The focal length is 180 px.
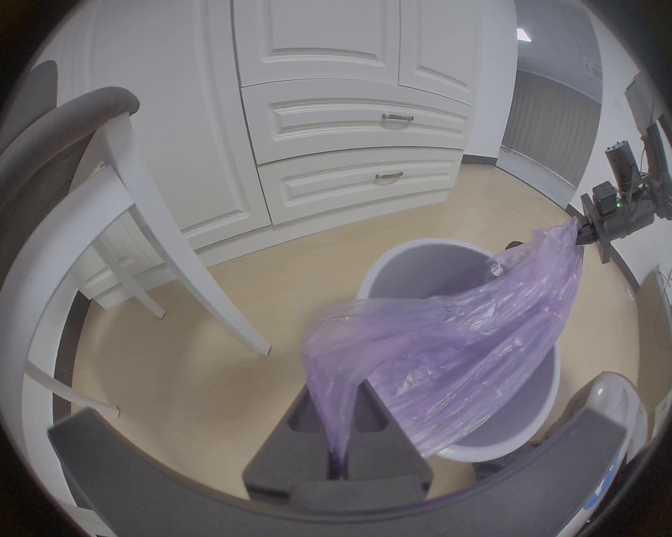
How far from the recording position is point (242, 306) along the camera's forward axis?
429 millimetres

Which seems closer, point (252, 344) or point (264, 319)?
point (252, 344)

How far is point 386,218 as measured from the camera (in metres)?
0.67

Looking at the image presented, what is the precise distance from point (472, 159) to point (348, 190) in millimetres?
1768

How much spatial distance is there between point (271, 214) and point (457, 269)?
0.47 meters

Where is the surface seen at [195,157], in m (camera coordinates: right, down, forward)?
(-0.316, -0.251, 0.302)

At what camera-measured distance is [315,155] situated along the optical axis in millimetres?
422

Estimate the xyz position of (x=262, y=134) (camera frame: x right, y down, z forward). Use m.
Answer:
(-0.166, -0.306, 0.334)

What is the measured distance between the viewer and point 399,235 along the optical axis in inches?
23.61

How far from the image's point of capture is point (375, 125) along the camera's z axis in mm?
411

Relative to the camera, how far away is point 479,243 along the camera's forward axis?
0.57m

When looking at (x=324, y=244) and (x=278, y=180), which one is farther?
(x=324, y=244)

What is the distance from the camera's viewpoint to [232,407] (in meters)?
0.27

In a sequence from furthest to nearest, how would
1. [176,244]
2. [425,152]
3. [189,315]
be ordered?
[425,152] > [189,315] > [176,244]

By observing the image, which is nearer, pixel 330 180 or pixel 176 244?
pixel 176 244

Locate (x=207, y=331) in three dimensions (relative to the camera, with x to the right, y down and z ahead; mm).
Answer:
(-319, 156, 377)

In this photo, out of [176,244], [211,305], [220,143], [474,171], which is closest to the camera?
[176,244]

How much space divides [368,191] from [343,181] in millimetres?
104

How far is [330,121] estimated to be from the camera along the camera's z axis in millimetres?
369

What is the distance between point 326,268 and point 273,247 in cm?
20.3

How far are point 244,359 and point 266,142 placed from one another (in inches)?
19.26

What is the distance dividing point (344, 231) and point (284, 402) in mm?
522

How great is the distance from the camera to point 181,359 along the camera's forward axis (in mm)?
324
